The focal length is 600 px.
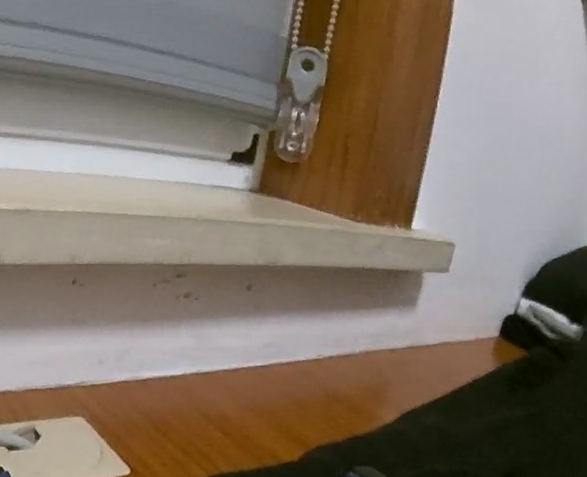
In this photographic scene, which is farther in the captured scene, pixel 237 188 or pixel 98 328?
pixel 237 188

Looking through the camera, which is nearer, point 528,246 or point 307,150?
point 307,150

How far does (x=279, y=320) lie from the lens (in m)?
0.437

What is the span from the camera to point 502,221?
66.2 centimetres

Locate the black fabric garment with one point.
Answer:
(530,448)

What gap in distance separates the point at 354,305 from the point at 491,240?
0.235m

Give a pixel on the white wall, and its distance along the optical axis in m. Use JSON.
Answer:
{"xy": [530, 101], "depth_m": 0.650}

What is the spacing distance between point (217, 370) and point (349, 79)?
0.238 m

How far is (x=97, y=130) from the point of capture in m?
0.395

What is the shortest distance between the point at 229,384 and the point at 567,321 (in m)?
0.485

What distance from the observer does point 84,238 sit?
269mm

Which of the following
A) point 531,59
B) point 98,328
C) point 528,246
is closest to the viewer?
point 98,328

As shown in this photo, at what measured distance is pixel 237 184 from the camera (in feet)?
1.631

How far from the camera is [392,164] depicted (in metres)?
0.466

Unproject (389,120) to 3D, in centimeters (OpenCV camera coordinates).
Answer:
(7.4, -9.0, 45.2)

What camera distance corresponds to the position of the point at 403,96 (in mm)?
455

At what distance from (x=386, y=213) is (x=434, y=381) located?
0.149m

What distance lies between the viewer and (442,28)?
1.532 ft

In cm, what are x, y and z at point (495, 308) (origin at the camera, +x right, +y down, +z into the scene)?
(24.6, 7.6, 70.1)
